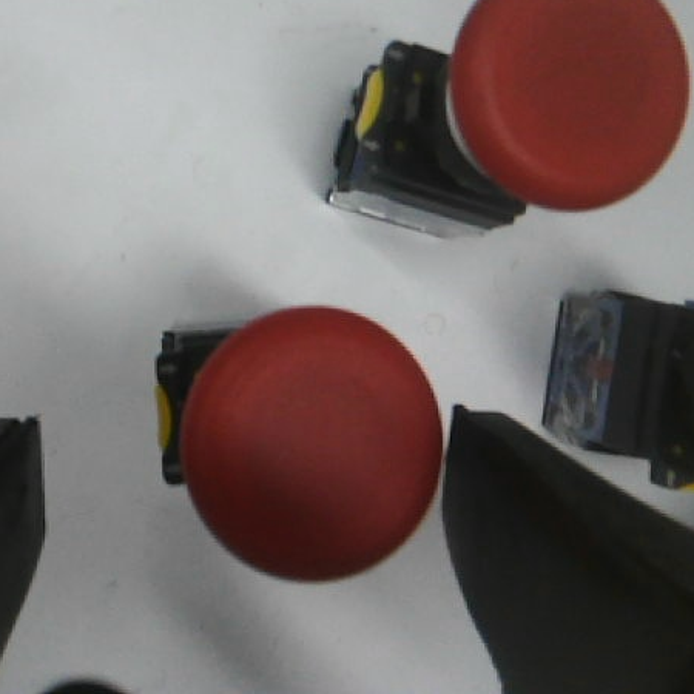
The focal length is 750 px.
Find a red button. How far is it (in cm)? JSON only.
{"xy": [312, 424], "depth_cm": 10.7}
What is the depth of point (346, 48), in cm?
18.9
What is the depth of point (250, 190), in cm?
18.4
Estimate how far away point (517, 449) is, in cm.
10.0
